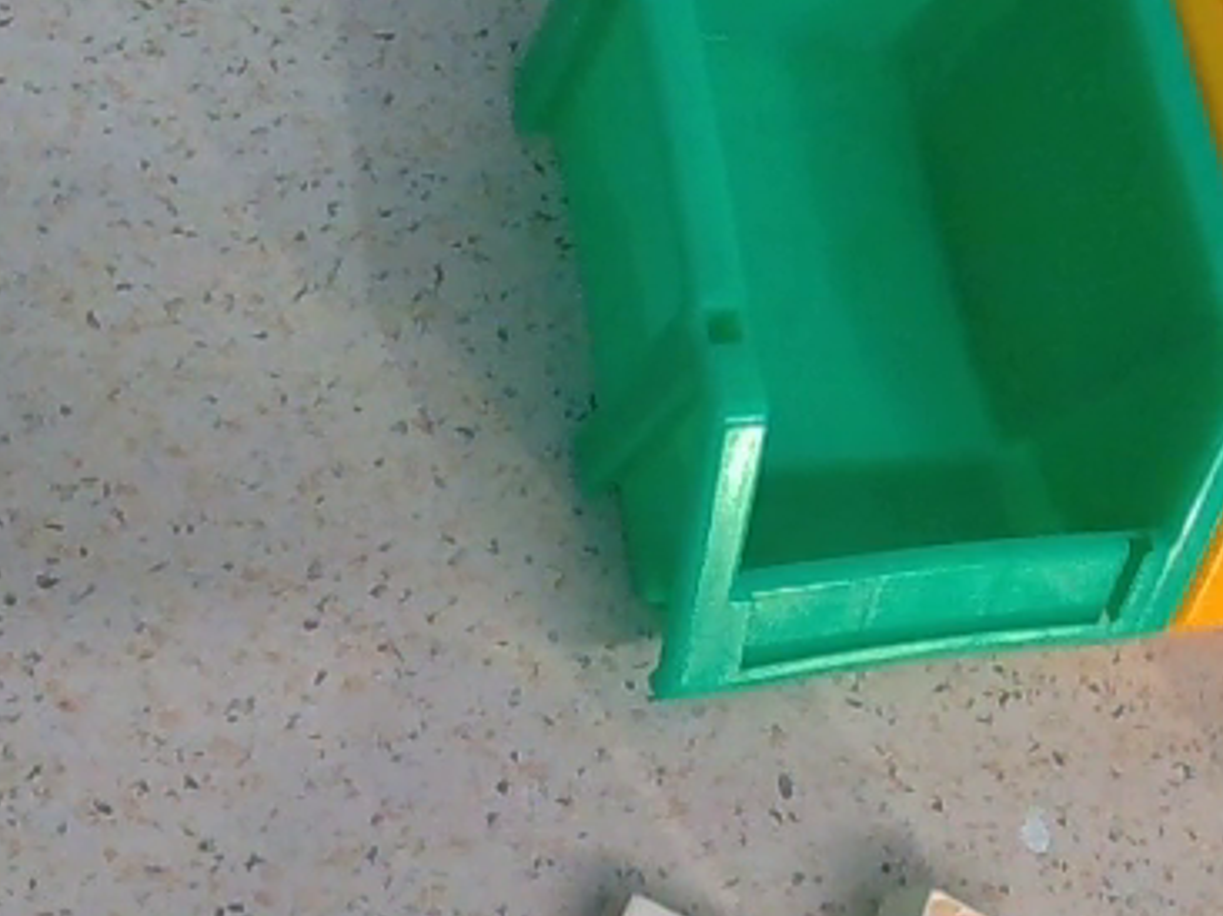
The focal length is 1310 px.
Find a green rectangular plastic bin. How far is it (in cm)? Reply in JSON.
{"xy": [933, 349], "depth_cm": 32.5}
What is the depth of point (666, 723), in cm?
28.5
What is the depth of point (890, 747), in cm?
29.7
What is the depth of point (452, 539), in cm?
28.4
